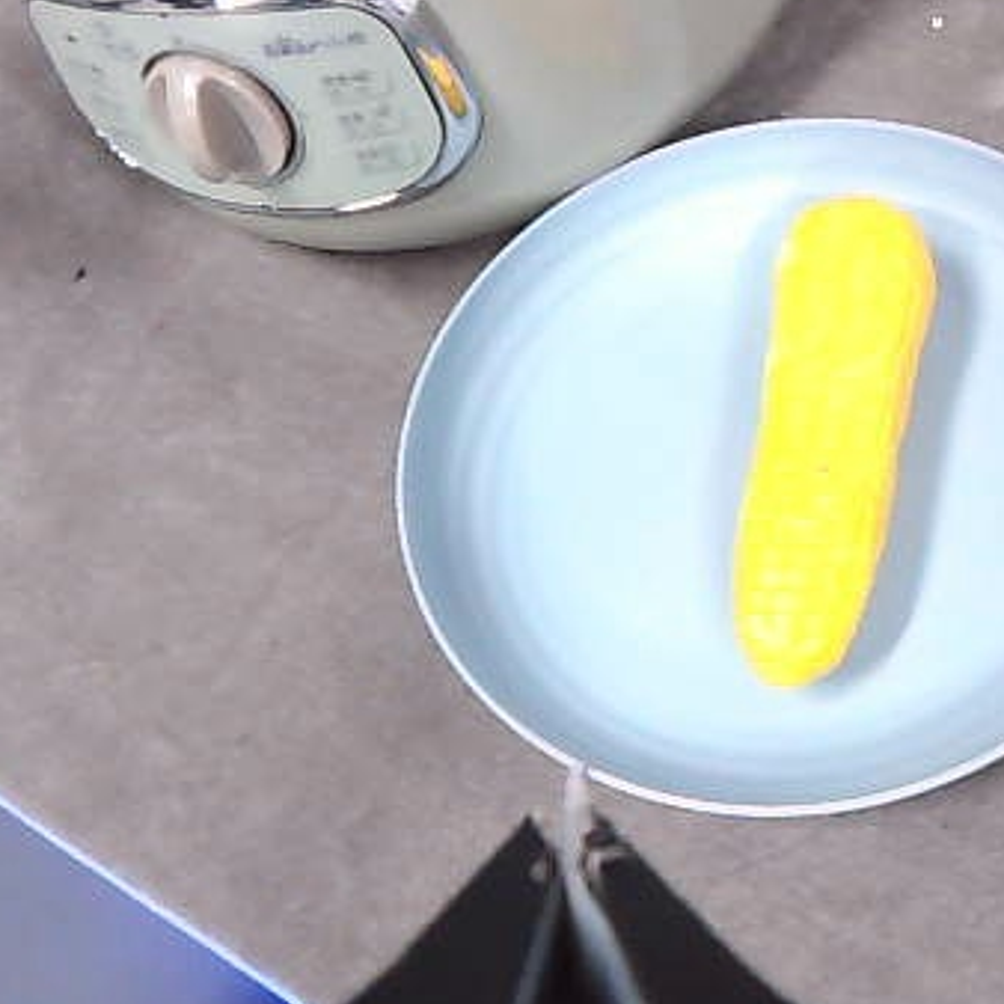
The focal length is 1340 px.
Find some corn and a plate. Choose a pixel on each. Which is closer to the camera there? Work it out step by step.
Corn: pixel (833, 441), depth ≈ 32.2 cm
Plate: pixel (574, 473), depth ≈ 36.9 cm
Comparison: 32.2 < 36.9
Closer to the camera: corn
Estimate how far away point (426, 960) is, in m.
0.096
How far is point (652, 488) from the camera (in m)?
0.362
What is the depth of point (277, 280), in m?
0.433
